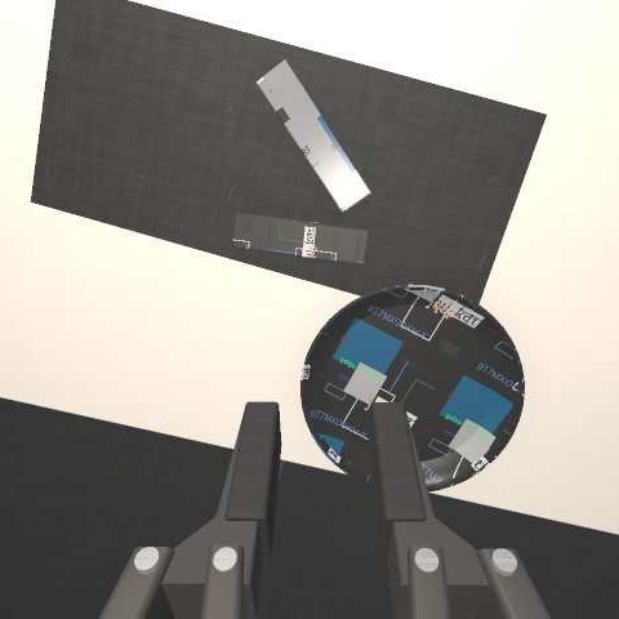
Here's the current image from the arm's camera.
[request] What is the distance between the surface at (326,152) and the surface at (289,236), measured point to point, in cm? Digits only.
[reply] 8.0
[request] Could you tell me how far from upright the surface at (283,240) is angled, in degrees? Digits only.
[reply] 90
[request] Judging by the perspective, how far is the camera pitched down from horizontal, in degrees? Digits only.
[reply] 76
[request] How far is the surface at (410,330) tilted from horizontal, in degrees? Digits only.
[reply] 0
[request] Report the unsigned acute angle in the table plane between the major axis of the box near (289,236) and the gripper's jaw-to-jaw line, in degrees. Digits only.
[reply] 7
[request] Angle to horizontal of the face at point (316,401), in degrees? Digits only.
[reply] 35
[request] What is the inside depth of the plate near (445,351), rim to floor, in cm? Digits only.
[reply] 1.9
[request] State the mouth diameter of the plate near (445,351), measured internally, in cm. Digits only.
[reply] 20.8
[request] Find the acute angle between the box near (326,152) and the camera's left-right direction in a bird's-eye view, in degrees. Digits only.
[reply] 55
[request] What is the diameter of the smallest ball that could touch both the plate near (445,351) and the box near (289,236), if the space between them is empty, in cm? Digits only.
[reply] 2.7
